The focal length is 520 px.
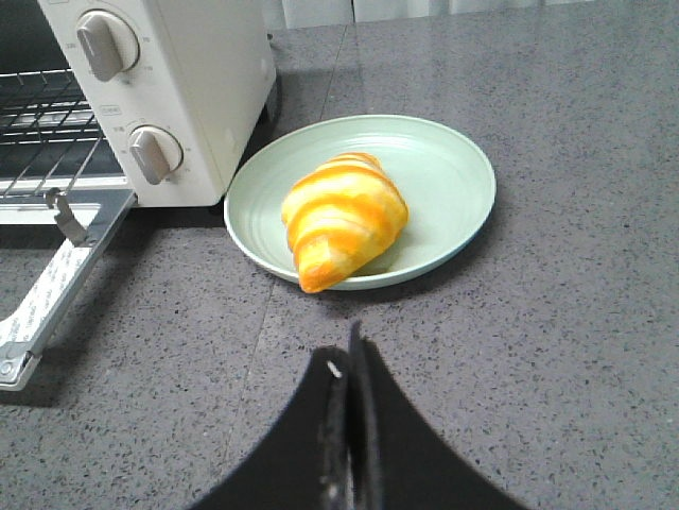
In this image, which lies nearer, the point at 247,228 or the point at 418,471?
the point at 418,471

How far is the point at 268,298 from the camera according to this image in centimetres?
35.0

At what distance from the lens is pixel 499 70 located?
1.771 ft

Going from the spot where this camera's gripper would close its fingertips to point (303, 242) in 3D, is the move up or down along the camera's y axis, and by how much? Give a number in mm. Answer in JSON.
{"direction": "up", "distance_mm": 32}

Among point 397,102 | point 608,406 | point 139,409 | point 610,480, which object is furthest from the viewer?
point 397,102

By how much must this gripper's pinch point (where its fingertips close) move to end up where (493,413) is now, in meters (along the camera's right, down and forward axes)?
(0.078, 0.056, 0.153)

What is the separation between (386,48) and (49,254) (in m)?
0.423

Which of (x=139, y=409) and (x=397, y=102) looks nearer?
(x=139, y=409)

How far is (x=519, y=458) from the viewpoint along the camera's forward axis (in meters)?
0.252

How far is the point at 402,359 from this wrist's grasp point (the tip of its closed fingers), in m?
0.190

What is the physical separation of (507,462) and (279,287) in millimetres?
176

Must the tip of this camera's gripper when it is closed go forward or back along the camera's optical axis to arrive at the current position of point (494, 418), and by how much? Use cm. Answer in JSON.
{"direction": "forward", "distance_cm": 15.2}

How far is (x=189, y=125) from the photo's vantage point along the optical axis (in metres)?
0.341

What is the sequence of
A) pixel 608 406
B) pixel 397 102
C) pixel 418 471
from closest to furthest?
pixel 418 471
pixel 608 406
pixel 397 102

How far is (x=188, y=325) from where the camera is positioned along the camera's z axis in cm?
34.0

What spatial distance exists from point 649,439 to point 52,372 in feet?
1.098

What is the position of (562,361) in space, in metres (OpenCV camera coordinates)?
(0.123, 0.065, 0.286)

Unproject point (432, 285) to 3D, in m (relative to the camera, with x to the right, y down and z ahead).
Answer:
(0.062, 0.028, 0.338)

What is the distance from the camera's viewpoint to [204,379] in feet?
1.011

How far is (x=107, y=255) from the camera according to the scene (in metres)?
0.404

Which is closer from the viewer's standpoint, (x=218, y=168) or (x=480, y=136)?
(x=218, y=168)

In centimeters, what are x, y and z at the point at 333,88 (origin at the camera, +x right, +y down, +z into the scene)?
(-0.3, -16.5, 56.0)

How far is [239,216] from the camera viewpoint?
15.24 inches

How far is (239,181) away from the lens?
405mm

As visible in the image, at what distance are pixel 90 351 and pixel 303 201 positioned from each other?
16.6 centimetres

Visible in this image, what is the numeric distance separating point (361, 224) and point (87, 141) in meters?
0.314

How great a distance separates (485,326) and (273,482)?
26.2 cm
